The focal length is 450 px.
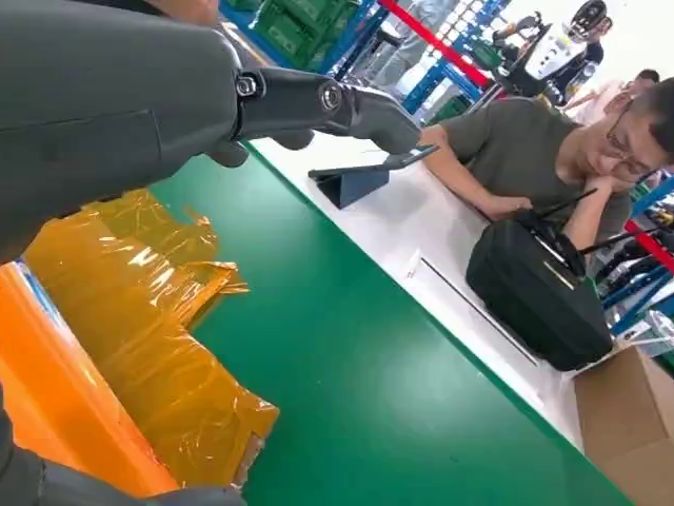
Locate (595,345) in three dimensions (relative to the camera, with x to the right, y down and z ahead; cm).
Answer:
(42.7, 15.3, 76.4)

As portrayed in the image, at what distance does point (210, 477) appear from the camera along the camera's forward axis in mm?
317

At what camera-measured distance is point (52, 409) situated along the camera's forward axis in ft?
0.715

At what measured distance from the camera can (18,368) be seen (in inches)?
8.62

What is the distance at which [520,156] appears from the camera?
118.5 cm

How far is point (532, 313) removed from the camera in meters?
0.783

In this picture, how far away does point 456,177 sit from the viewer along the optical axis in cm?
114.9

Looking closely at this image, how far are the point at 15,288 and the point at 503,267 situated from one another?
730mm

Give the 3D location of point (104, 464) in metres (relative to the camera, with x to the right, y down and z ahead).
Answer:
(-0.118, 0.107, 0.220)

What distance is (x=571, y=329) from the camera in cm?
76.9

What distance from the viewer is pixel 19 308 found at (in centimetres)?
23.1

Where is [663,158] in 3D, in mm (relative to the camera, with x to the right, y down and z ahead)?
(675, -195, 962)

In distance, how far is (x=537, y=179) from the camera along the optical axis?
1162 millimetres
